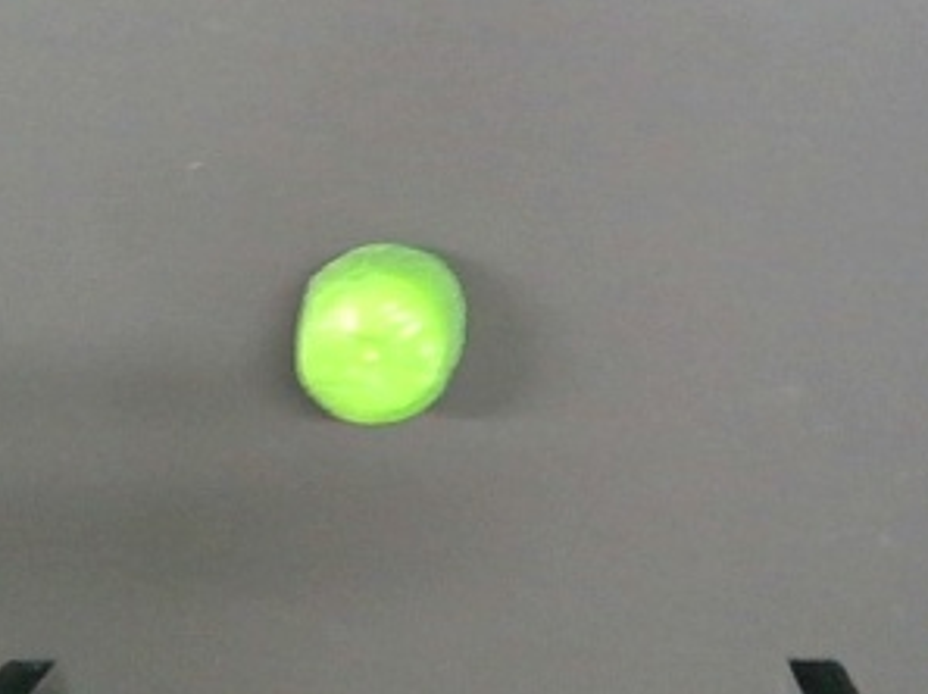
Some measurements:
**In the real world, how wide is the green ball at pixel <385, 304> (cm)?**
7.0

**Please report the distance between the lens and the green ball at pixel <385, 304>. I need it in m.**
0.488

